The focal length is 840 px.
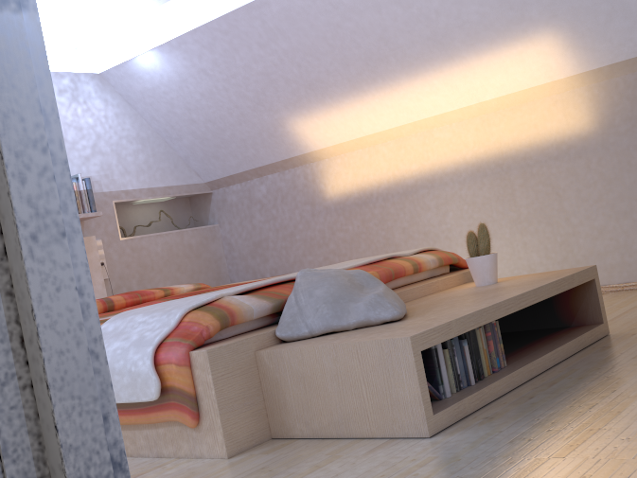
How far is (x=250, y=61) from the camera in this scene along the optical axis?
18.8 feet

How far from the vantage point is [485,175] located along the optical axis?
5.44 meters

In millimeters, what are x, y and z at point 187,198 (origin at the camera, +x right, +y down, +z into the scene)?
(-1121, -349, 7217)

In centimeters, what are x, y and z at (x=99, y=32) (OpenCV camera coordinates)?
(-154, -145, 592)

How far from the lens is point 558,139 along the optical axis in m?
5.10

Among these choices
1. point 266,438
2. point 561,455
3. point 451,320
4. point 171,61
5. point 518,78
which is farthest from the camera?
point 171,61

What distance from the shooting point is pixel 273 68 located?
18.7 ft

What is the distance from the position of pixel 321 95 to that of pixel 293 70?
0.84ft

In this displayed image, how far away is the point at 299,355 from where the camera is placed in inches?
108

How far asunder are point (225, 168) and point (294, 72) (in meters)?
1.34

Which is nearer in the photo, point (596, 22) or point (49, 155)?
point (49, 155)

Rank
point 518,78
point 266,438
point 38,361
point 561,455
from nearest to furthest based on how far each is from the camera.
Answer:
point 38,361 → point 561,455 → point 266,438 → point 518,78

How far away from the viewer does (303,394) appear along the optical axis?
275cm

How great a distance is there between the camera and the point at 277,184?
6.57 meters

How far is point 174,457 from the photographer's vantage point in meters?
2.87

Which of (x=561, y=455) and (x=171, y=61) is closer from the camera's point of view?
(x=561, y=455)

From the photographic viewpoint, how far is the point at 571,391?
2.70m

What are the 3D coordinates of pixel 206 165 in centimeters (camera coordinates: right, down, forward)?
(-90, -60, 678)

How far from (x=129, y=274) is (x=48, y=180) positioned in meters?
5.25

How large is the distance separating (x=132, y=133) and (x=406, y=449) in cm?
464

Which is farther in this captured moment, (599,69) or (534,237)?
(534,237)

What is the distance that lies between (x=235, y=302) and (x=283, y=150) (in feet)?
11.2

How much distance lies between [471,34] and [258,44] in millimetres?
1443
